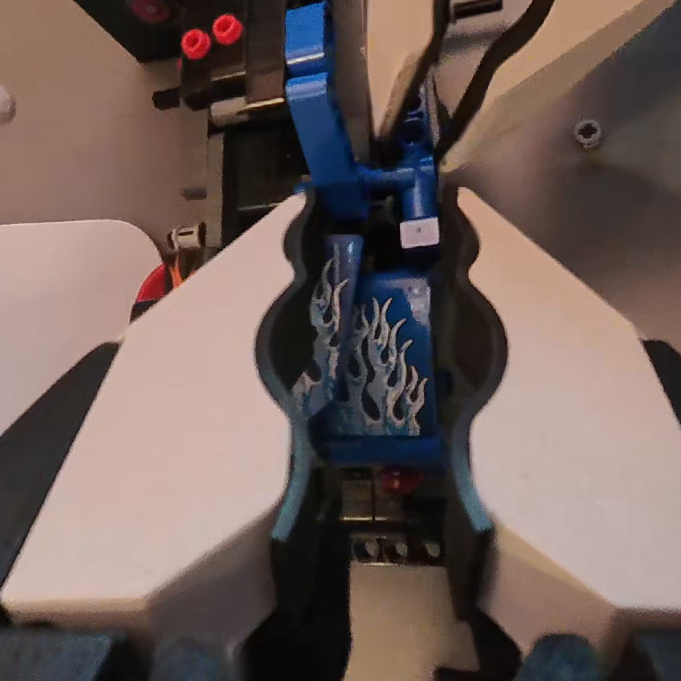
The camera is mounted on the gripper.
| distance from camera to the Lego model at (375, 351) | 5.8in. |
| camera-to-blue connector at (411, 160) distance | 5.7in. |
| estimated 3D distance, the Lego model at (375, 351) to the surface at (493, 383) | 2.4in. |
